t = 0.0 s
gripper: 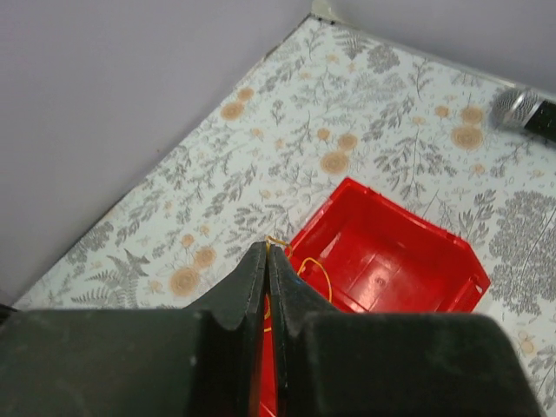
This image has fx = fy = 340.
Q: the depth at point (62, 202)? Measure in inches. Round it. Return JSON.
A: {"answer_in": 18}
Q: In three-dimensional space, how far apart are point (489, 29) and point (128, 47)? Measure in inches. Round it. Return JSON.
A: {"answer_in": 20}
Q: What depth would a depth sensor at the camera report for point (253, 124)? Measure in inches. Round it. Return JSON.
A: {"answer_in": 22}
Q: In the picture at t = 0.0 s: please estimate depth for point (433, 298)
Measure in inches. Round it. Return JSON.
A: {"answer_in": 15}
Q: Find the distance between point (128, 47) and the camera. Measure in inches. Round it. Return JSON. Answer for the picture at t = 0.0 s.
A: {"answer_in": 16}
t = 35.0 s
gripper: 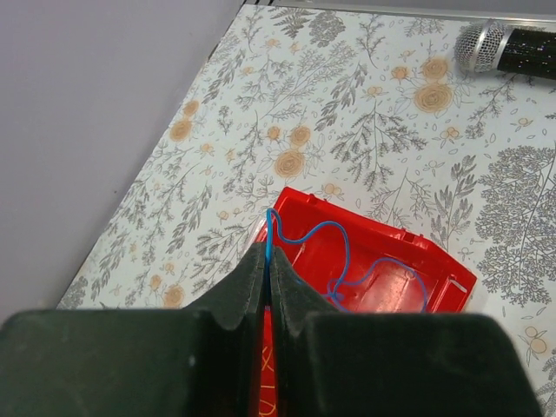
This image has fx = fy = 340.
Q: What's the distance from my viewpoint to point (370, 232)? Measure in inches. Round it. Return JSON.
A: {"answer_in": 11}
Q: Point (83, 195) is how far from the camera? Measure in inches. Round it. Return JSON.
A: {"answer_in": 19}
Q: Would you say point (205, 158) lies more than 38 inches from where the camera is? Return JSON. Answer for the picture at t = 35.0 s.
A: {"answer": false}
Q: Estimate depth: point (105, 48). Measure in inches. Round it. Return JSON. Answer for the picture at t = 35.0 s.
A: {"answer_in": 17}
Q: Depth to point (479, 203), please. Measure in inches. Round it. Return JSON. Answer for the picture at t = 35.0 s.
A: {"answer_in": 13}
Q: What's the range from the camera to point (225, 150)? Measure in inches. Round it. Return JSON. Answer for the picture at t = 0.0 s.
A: {"answer_in": 21}
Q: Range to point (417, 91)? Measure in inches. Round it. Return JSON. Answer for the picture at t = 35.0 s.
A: {"answer_in": 16}
